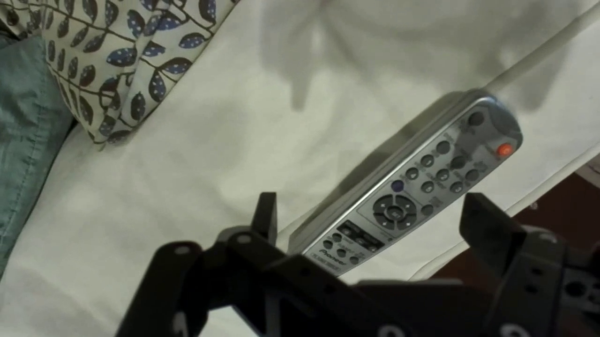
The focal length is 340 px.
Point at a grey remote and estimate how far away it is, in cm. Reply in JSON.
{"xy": [467, 142], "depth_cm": 18.1}
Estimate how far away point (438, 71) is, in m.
0.196
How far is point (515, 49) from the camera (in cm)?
18.2
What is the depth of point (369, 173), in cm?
22.3
